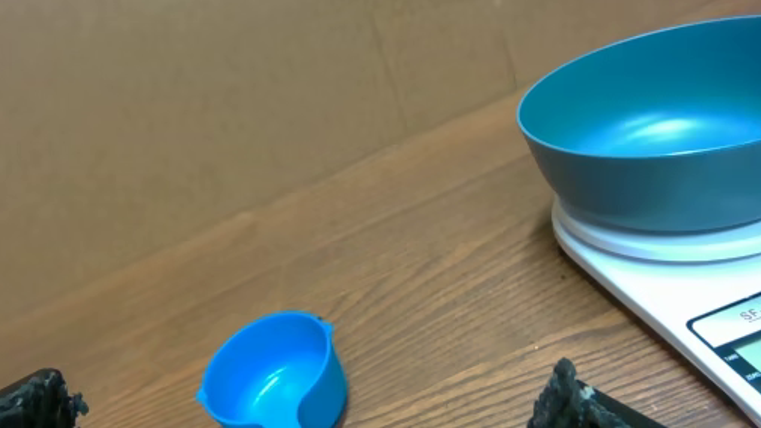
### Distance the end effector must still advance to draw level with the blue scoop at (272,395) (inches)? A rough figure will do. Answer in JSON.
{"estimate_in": 7}

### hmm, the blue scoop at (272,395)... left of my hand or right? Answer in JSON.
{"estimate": "left"}

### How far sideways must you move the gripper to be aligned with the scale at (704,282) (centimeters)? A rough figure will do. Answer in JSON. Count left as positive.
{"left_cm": -20}

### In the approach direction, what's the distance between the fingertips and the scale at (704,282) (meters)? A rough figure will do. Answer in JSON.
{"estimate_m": 0.14}

